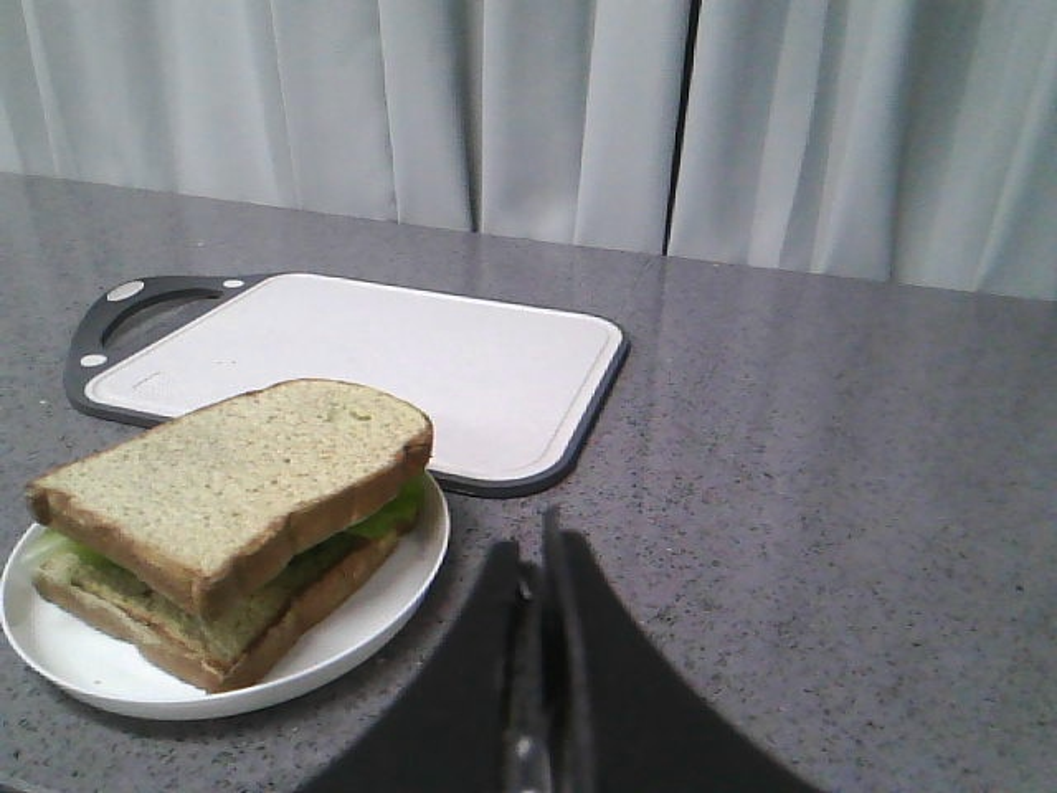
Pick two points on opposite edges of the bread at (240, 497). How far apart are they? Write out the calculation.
Real size ~ 13.8 cm
Edges: (106, 554), (428, 418)
Size in pixels = sqrt((428 - 106)**2 + (554 - 418)**2) = 350 px
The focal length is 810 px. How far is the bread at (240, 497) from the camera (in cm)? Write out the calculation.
Distance from the camera = focal length * real size / size in pixels = 810 * 13.8 / 350 = 31.9 cm
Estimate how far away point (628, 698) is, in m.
0.074
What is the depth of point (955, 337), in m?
0.632
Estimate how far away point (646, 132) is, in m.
0.741
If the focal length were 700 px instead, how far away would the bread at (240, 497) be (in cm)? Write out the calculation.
Distance from the camera = focal length * real size / size in pixels = 700 * 13.8 / 350 = 27.6 cm
